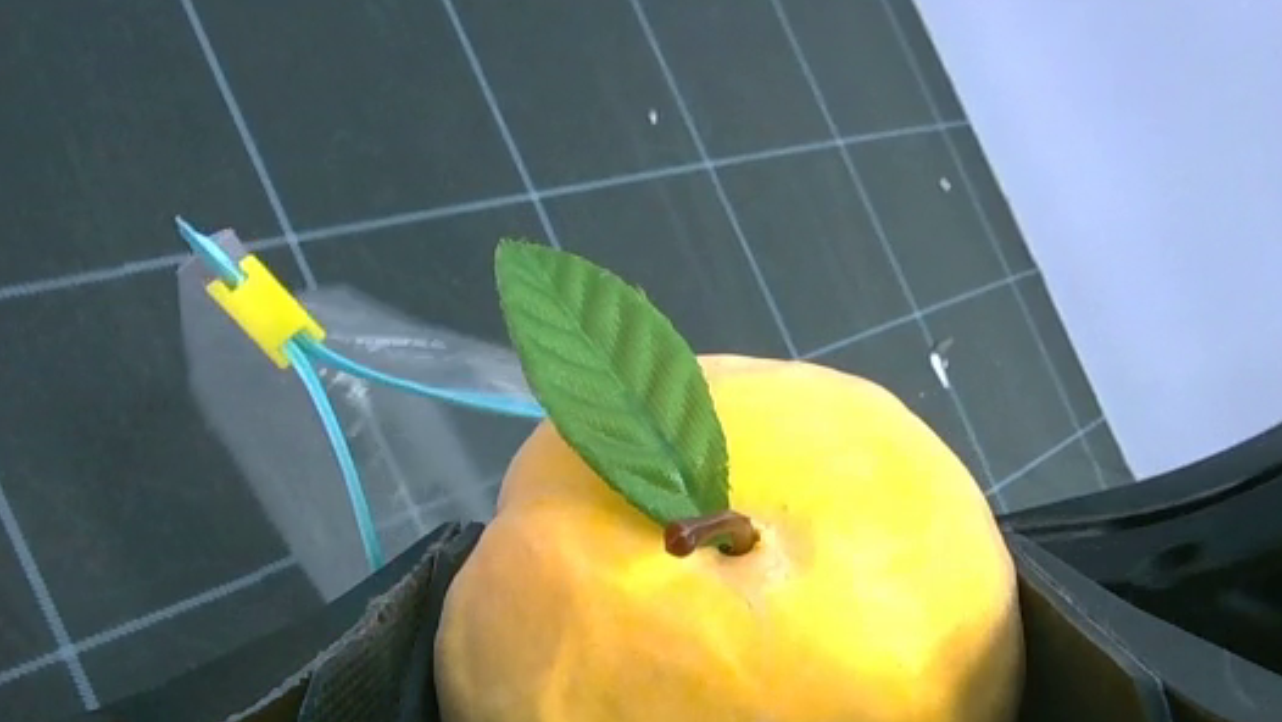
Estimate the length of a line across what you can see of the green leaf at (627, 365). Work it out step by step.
Actual span ~ 1.7 cm
Endpoints: (549, 418), (677, 332)
Span in the image = sqrt((677 - 549)**2 + (418 - 332)**2) = 154 px
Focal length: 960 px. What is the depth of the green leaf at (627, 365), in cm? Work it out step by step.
Distance = focal length * actual span / span in the image = 960 * 1.7 / 154 = 10.6 cm
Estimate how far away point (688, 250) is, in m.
0.455
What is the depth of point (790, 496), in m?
0.106
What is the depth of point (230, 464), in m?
0.309
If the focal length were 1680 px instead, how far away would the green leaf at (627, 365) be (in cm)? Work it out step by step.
Distance = focal length * actual span / span in the image = 1680 * 1.7 / 154 = 18.5 cm
